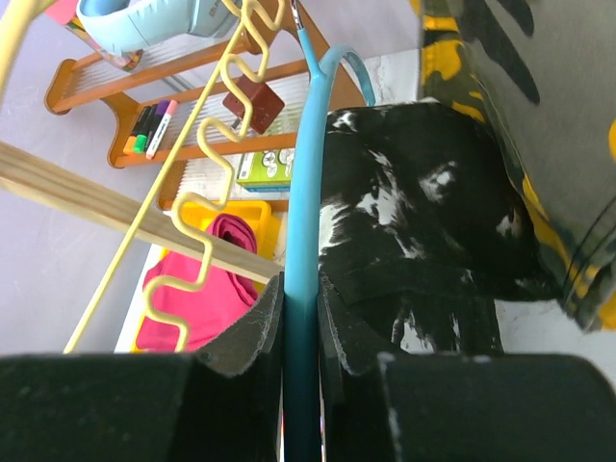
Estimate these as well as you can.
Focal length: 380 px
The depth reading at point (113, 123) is 834 mm.
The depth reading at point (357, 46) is 685 mm.
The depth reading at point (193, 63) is 448 mm.
